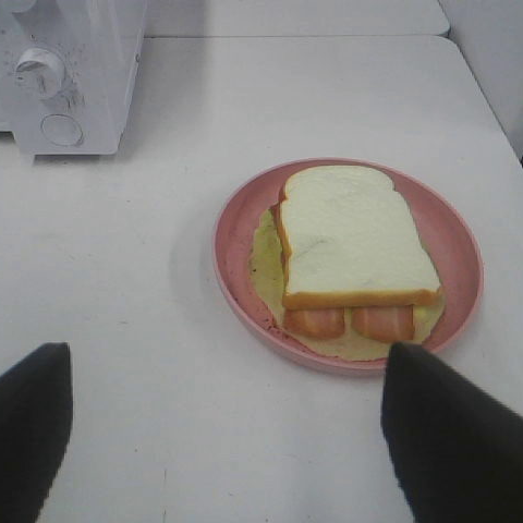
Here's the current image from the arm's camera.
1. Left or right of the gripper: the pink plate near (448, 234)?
Right.
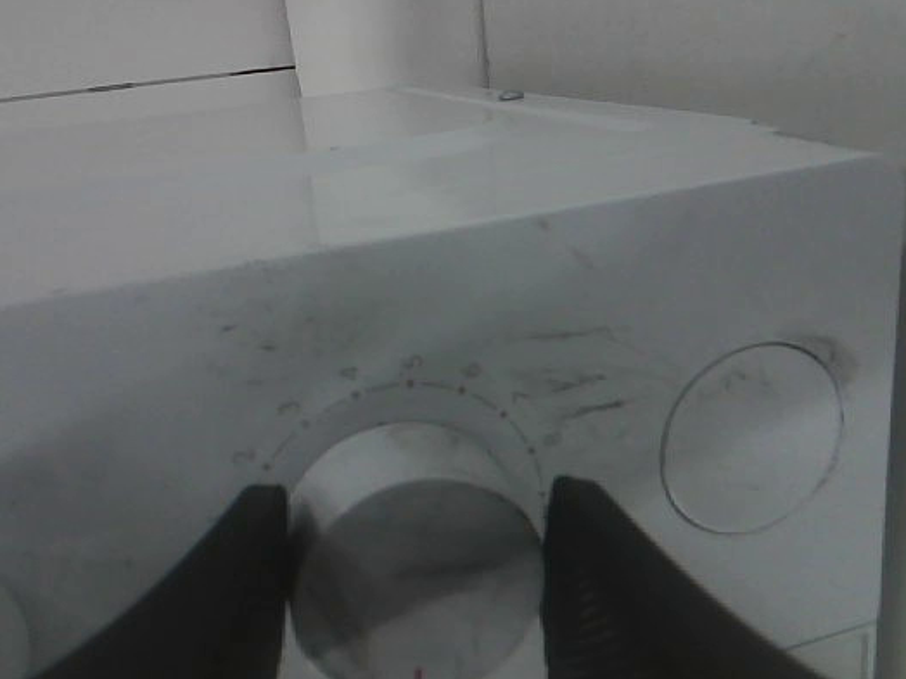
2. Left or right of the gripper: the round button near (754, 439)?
Right.
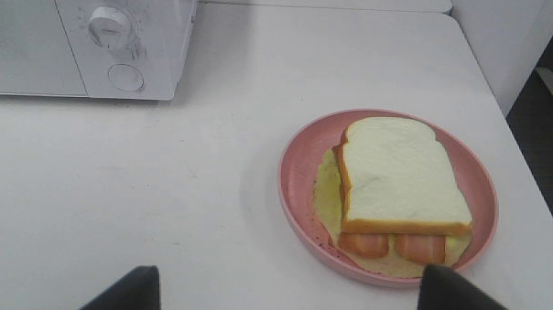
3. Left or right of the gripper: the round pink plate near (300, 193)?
Right.
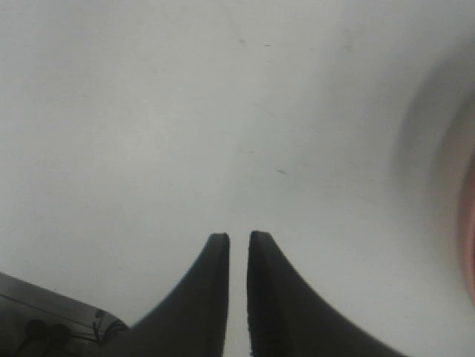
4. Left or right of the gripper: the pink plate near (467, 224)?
Right.
